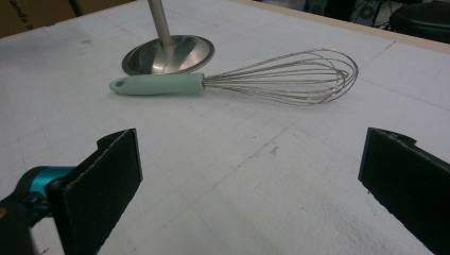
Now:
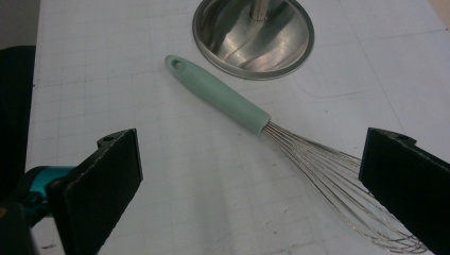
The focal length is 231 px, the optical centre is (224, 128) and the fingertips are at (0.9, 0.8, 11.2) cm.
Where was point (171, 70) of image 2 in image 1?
[117, 91]
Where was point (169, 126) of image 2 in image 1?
[131, 121]
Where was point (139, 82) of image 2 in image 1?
[93, 109]
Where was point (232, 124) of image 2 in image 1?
[181, 100]
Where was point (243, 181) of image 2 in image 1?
[209, 122]
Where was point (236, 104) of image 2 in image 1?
[175, 81]
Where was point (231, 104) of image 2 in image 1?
[172, 83]
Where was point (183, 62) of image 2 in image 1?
[124, 79]
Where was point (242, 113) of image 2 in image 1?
[182, 82]
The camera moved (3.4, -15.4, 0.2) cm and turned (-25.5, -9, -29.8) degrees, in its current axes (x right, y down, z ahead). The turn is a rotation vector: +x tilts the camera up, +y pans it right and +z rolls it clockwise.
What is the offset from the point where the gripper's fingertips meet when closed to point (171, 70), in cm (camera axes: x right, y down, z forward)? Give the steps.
Same point in image 1: (117, 91)
Lens distortion: small
Without the rotation = (117, 91) rotated by (25.5, 9, 29.8) degrees = (204, -74)
Shift in y = -74 − 70 = -144 px
Pixels from centre = -74 − 128 = -202 px
Depth = (focal length × move down − pixels from centre × move ahead) ÷ shift = (231 × (-15.4) − (-202) × 0.2) ÷ (-144) = (-3557.4 − (-40.4)) ÷ (-144) = -3517 ÷ (-144) = 24.4 cm
Right of the camera = (x − centre x) × depth ÷ focal length = (171 − 224) × 24.4 ÷ 231 = -5.6 cm
Down from the camera = (y − centre y) × depth ÷ focal length = (70 − 128) × 24.4 ÷ 231 = -6.1 cm
Offset = (right, down, depth) − fingertips = (-5.6, -6.1, 24.4) − (0.9, 0.8, 11.2) = (-6.5, -6.9, 13.2) cm
Between the fingers? no
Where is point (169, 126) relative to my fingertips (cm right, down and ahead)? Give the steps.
Same point in image 1: (131, 121)
Lens distortion: small
Without the rotation = (131, 121) rotated by (25.5, 9, 29.8) degrees = (204, -27)
Shift in y = -27 − 126 = -153 px
Pixels from centre = -27 − 128 = -155 px
Depth = (focal length × move down − pixels from centre × move ahead) ÷ shift = (231 × (-15.4) − (-155) × 0.2) ÷ (-153) = (-3557.4 − (-31)) ÷ (-153) = -3526.4 ÷ (-153) = 23.0 cm
Right of the camera = (x − centre x) × depth ÷ focal length = (169 − 224) × 23.0 ÷ 231 = -5.5 cm
Down from the camera = (y − centre y) × depth ÷ focal length = (126 − 128) × 23.0 ÷ 231 = -0.2 cm
Offset = (right, down, depth) − fingertips = (-5.5, -0.2, 23.0) − (0.9, 0.8, 11.2) = (-6.4, -1.0, 11.8) cm
Between the fingers? no
